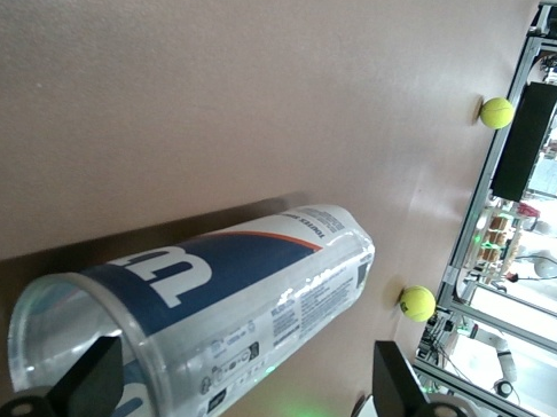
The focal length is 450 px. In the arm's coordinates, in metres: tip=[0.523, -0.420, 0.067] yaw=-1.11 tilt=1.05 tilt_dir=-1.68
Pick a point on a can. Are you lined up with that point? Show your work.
Can: pixel (214, 320)
Going straight down, the gripper lands at: (236, 359)
Error right in the image ≈ 0.000 m
Error up in the image ≈ 0.016 m
Image right, in the arm's axes = (cos(yaw), sin(yaw)) = (cos(-1.11), sin(-1.11)) = (0.445, -0.896)
Image up, in the arm's axes = (-sin(yaw), cos(yaw)) = (0.896, 0.445)
Move = error right * image right + error up * image up = 0.000 * (0.445, -0.896) + 0.016 * (0.896, 0.445) = (0.014, 0.007) m
Target = tip + move = (0.523, -0.420) + (0.014, 0.007) = (0.537, -0.413) m
Distance to move = sqrt(0.014^2 + 0.007^2) = 0.016 m
Lined up (within 0.02 m)? 0.016 < 0.02, so yes
